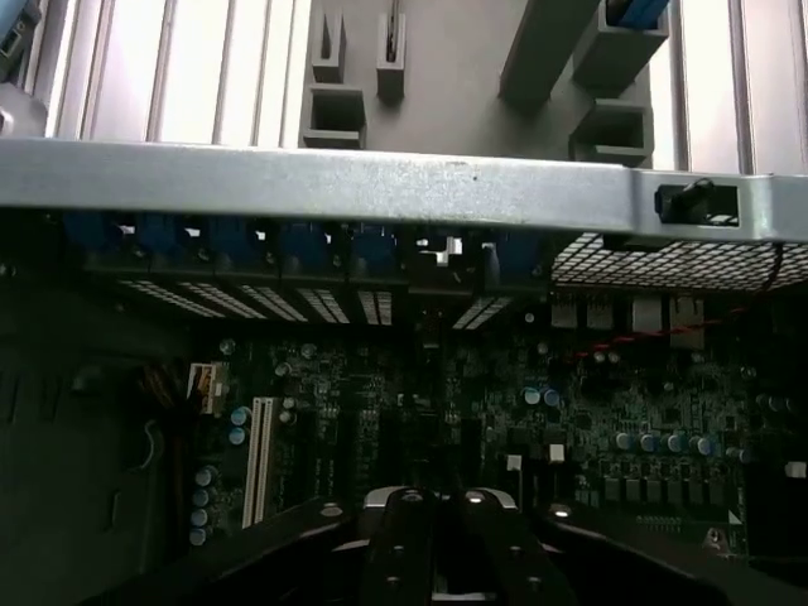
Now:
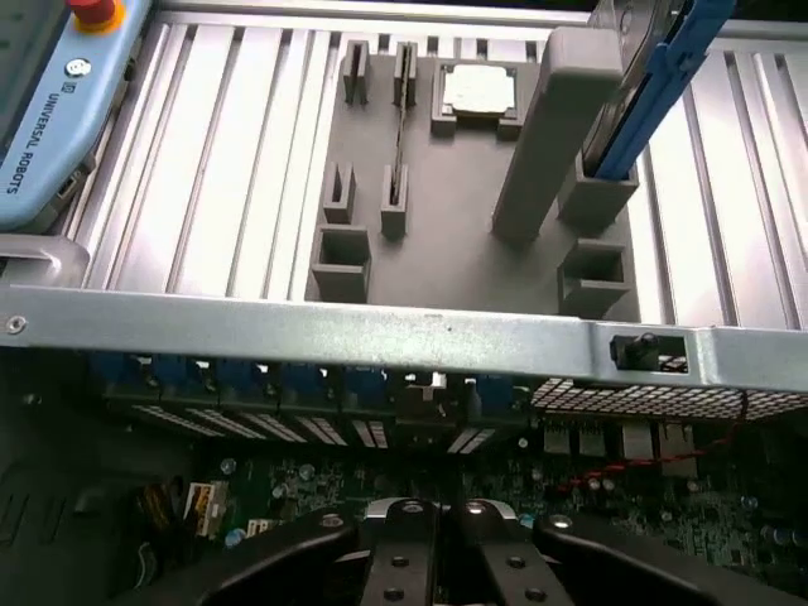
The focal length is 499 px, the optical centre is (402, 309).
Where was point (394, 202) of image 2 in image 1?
[391, 59]
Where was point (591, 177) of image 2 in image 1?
[614, 26]
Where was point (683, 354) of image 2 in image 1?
[734, 206]
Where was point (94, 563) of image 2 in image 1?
[101, 440]
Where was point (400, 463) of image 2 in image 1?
[404, 341]
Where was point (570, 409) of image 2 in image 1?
[581, 282]
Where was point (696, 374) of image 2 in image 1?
[748, 227]
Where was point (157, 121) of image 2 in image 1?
out of view
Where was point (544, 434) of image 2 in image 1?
[552, 309]
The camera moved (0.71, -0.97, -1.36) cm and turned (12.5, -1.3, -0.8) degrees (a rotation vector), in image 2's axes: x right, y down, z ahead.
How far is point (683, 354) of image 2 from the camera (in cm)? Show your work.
Match in image 1: (734, 206)
Lens distortion: small
Corrected for the turn = (734, 206) rotated by (-12.5, 1.3, 0.8) degrees = (744, 320)
Shift in x = 744 − 683 = 61 px
Pixels from centre = 744 − 402 = 342 px
Depth = (focal length × move right − pixels from centre × move ahead) / shift = (499 × 0.71 − 342 × (-1.36)) / 61 = (354.29 − (-465.12)) / 61 = 819.41 / 61 = 13.4 cm
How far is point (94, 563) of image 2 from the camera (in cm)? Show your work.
Match in image 1: (101, 440)
Lens distortion: small
Corrected for the turn = (101, 440) rotated by (-12.5, 1.3, 0.8) degrees = (89, 558)
Shift in x = 89 − 94 = -5 px, too small to triangulate
Estimated depth ≈ 18.1 cm
